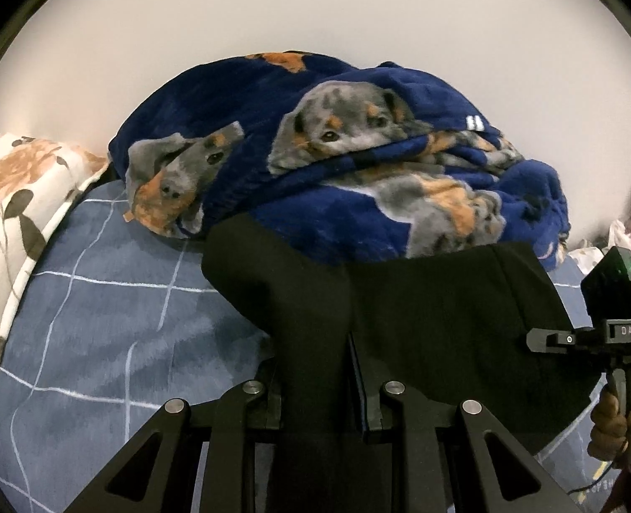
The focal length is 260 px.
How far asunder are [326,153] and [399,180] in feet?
0.249

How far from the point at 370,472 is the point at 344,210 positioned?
17.7 cm

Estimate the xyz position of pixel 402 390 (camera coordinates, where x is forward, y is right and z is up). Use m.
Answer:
(0.075, 0.029, -0.045)

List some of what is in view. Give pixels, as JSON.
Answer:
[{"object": "pants", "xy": [426, 322]}]

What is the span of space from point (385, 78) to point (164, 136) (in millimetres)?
200

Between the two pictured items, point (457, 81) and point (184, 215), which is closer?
point (184, 215)

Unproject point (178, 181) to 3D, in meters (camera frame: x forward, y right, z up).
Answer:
(0.175, -0.107, 0.059)

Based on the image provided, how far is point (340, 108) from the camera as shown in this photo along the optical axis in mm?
175

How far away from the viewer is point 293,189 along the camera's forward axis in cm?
19.5

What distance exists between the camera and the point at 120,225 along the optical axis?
232 mm

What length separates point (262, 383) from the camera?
8.1cm

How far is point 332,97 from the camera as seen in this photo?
172 mm

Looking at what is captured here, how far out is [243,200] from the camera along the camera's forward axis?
0.628 ft

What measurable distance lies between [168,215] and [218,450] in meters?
0.192

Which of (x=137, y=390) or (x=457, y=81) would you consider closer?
(x=137, y=390)

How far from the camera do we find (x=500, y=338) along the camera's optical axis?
126 millimetres

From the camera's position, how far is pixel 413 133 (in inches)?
7.51

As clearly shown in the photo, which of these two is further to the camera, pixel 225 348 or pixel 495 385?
pixel 225 348
